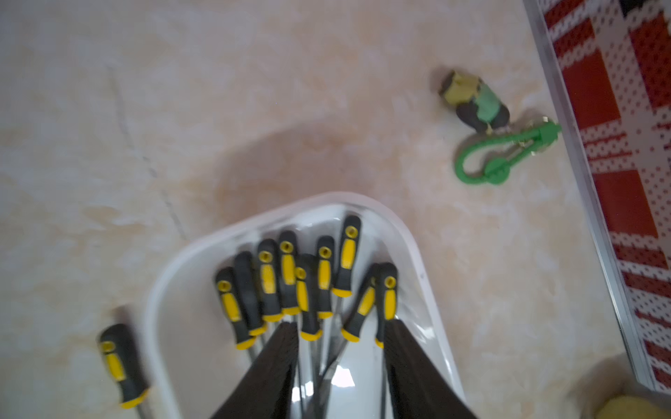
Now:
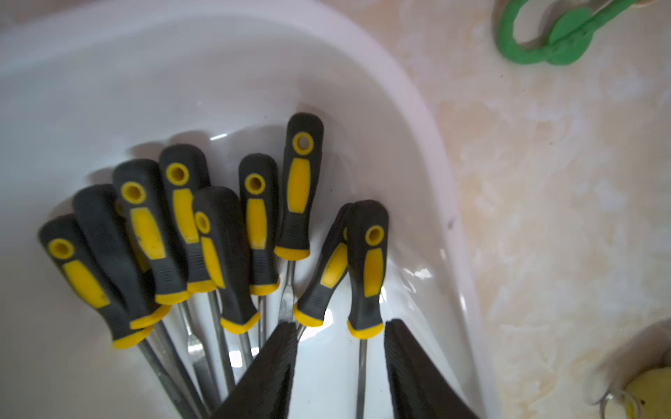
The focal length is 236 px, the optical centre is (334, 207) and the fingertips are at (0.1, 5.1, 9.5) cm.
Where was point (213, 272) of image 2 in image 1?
[301, 301]
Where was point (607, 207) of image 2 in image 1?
[545, 267]
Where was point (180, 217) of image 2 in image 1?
[284, 270]
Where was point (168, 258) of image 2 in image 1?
[275, 293]
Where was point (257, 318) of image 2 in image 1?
[320, 332]
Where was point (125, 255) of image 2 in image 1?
[253, 291]
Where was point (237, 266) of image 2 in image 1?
[314, 299]
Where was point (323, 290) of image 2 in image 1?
[359, 316]
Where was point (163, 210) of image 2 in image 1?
[276, 266]
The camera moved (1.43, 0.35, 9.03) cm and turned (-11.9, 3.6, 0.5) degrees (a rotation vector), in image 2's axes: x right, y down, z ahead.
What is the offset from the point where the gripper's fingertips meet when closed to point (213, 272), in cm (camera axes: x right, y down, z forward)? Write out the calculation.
Same point in image 1: (301, 301)
Lens distortion: small
With the camera's turn undone = (301, 301) rotated by (11.9, -3.6, -0.5) degrees = (289, 249)
Disparity in x = 289 - 213 = 76 px
Pixels from centre = 289 - 334 = -45 px
Depth = (focal length * move right - pixels from centre * move ahead) / disparity = (236 * 1.43 - (-45) * 9.03) / 76 = (337.48 - (-406.35)) / 76 = 743.83 / 76 = 9.8 cm
Right of the camera: about -5.0 cm
Down from the camera: about 2.5 cm
From the fingertips = (right, down, depth) - fingertips = (-5.0, 2.5, 9.8) - (0.1, 5.1, 9.5) = (-5.1, -2.6, 0.3) cm
If I closed now, would that point be between the fingertips? no
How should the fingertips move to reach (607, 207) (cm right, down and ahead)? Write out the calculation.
Same point in image 1: (545, 267)
Lens distortion: small
With the camera's turn undone = (545, 267) rotated by (11.9, -3.6, -0.5) degrees = (515, 213)
Disparity in x = 515 - 607 = -92 px
Pixels from centre = 515 - 334 = 181 px
Depth = (focal length * move right - pixels from centre * move ahead) / disparity = (236 * 1.43 - 181 * 9.03) / (-92) = (337.48 - 1634.43) / (-92) = -1296.95 / (-92) = 14.1 cm
Right of the camera = (x - centre x) * depth / focal length = (607 - 334) * 14.1 / 236 = 16.3 cm
Down from the camera = (y - centre y) * depth / focal length = (207 - 207) * 14.1 / 236 = 0.0 cm
From the fingertips = (right, down, depth) - fingertips = (16.3, 0.0, 14.1) - (0.1, 5.1, 9.5) = (16.2, -5.1, 4.6) cm
If I closed now, would that point be between the fingertips? no
